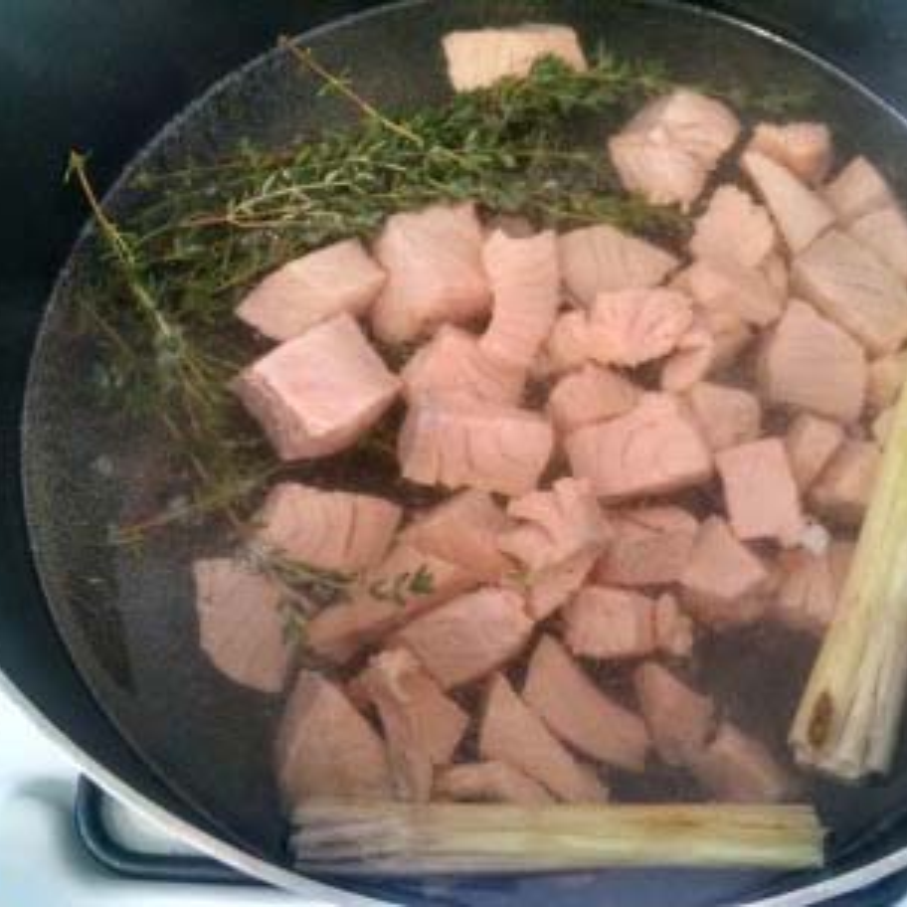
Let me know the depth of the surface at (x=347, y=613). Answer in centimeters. roughly 37.5 centimetres
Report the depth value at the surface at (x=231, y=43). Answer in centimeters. roughly 44.3 centimetres
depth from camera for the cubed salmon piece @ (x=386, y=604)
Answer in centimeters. roughly 37.5 centimetres
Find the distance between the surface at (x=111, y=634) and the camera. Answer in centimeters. roughly 38.9 centimetres
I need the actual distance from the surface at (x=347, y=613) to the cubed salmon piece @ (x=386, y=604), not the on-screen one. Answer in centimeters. roughly 0.8 centimetres
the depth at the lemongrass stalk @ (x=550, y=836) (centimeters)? roughly 35.2 centimetres
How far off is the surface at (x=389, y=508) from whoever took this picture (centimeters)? roughly 38.4 centimetres
